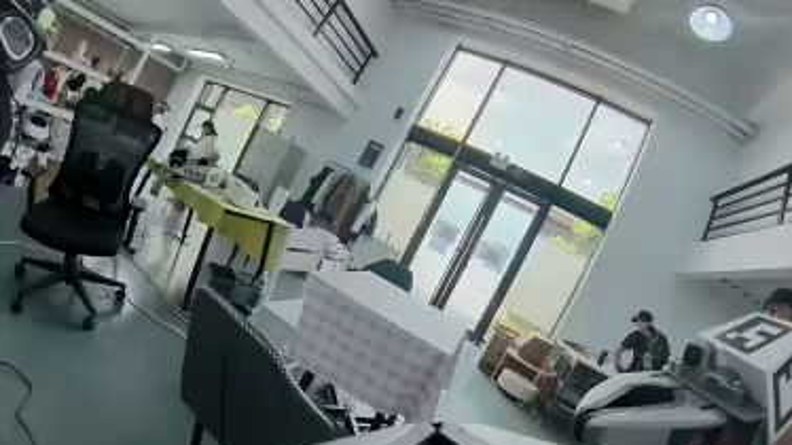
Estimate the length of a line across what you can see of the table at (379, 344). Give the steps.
Physical size ~ 69.6 cm
Endpoints: (304, 302), (448, 383)
Size in pixels = sqrt((448 - 304)**2 + (383 - 302)**2) = 165 px
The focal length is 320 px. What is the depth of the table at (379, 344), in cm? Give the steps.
Distance = focal length * physical size / size in pixels = 320 * 69.6 / 165 = 135.0 cm
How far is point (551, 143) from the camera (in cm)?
472.0
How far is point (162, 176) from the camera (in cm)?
176.0
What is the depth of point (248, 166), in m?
5.043
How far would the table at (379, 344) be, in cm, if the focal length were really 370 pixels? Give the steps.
Distance = focal length * physical size / size in pixels = 370 * 69.6 / 165 = 156.1 cm
